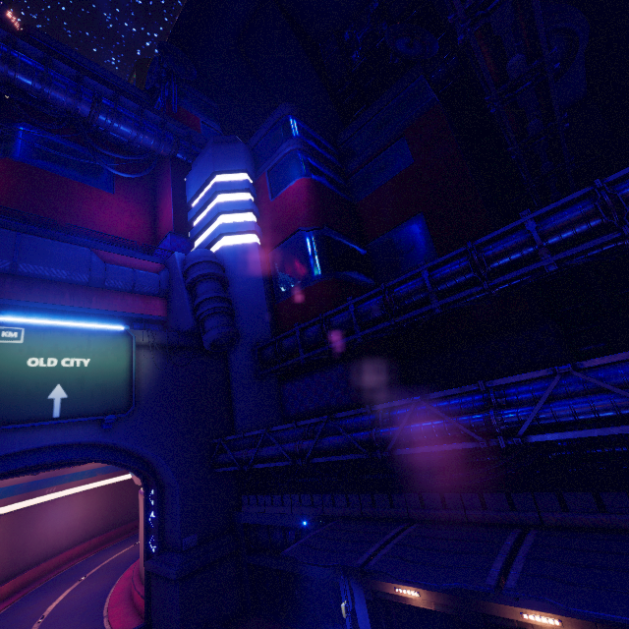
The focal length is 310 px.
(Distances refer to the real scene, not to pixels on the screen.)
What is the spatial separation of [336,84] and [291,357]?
48220 millimetres

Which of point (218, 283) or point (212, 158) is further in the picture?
point (212, 158)

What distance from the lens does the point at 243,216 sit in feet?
103

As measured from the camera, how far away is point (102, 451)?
66.9 ft

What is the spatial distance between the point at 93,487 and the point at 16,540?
12.2m

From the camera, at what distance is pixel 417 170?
29.0 meters

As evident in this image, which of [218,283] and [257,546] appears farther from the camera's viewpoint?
[218,283]

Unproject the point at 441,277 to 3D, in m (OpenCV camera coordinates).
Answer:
(6.66, -1.93, 16.47)

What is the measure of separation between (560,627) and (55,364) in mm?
24839

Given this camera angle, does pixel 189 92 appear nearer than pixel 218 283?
No

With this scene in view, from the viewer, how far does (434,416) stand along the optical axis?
13258mm

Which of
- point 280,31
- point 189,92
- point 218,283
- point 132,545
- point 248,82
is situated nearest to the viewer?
point 218,283

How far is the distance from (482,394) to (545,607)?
7.13 m

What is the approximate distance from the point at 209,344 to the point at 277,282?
918cm

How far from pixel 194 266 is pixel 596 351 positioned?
3269 centimetres

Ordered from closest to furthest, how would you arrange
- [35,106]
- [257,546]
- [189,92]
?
1. [257,546]
2. [35,106]
3. [189,92]

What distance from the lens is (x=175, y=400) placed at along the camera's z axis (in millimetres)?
22312

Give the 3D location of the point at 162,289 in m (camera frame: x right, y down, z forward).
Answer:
(-12.68, -2.09, 26.27)

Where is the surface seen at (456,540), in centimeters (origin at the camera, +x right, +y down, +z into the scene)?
(494, 784, 1093)

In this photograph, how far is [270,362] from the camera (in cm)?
2573

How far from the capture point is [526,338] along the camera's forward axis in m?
21.2

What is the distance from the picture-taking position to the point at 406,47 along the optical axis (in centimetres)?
3169

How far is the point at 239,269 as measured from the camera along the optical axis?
1136 inches
